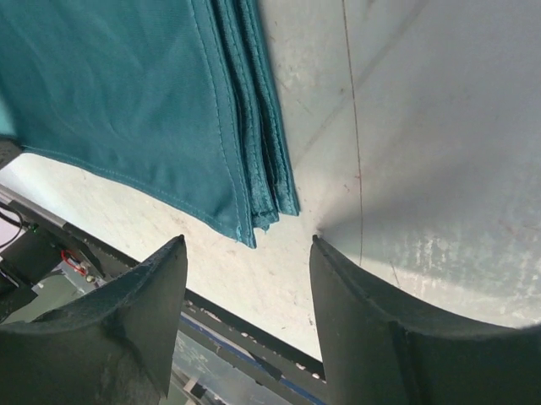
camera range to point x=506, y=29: 68 millimeters.
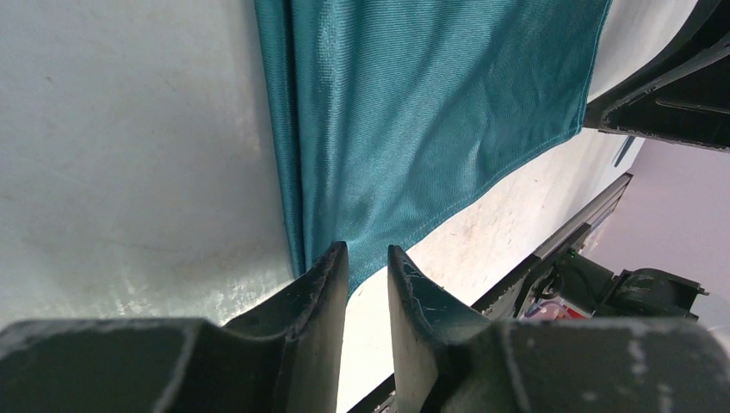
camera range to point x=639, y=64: 358 millimeters.
